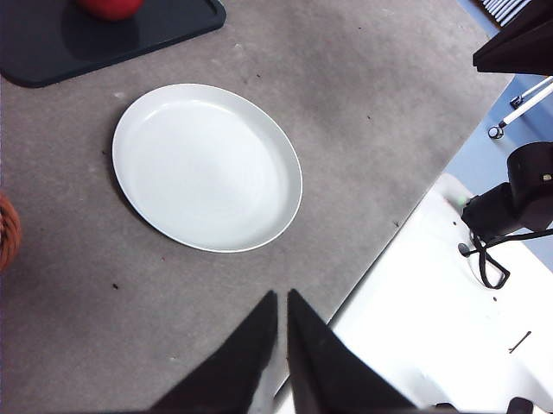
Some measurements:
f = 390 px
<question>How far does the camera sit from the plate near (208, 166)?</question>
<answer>Its depth is about 39.5 cm.</answer>
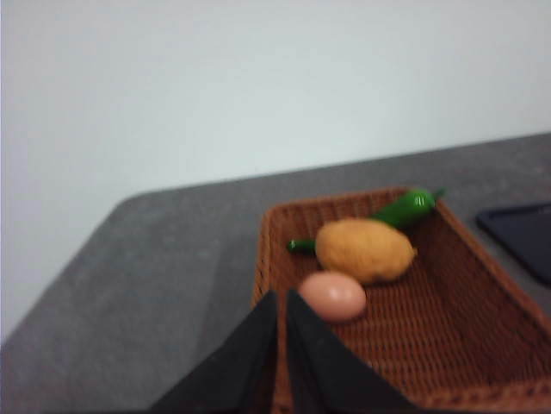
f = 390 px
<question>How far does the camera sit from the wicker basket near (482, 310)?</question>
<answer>Its depth is about 30.4 cm.</answer>
